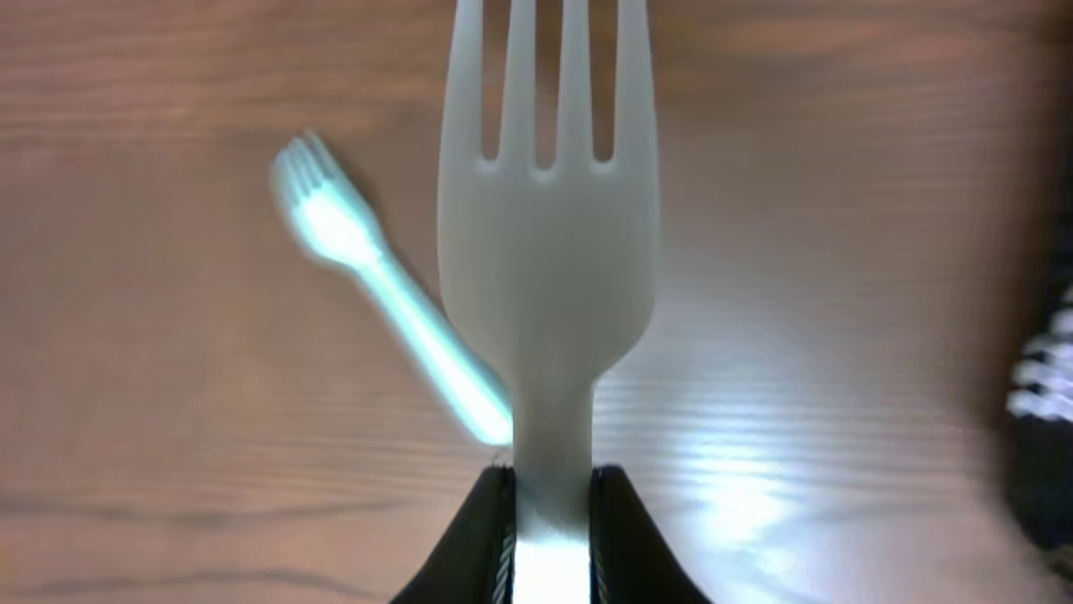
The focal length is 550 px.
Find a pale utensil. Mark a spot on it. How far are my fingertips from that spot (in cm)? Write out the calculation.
Where the fingertips would meet: pixel (535, 496), depth ≈ 9.5 cm
Pale utensil: pixel (329, 215), depth ≈ 22.4 cm
Forward = object depth - fingertip depth = 22.4 - 9.5 = 12.9 cm
Right of the fingertips ≈ -8.6 cm
Down from the fingertips ≈ -7.0 cm
Total distance = √(forward² + right² + down²) = √(12.9² + (-8.6)² + (-7.0)²) = 17.0 cm
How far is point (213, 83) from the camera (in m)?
0.225
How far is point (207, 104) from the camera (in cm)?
22.8
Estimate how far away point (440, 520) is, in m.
0.279
